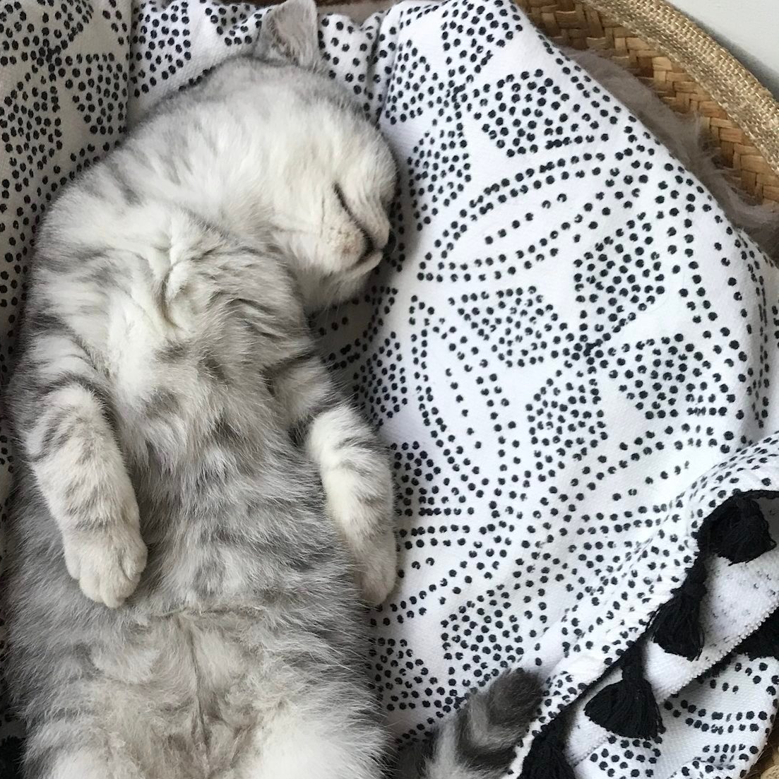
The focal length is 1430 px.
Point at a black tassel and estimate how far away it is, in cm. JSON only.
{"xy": [628, 701], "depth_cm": 56.1}
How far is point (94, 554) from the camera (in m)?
0.569
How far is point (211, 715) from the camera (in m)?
0.599
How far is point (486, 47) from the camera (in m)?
0.619
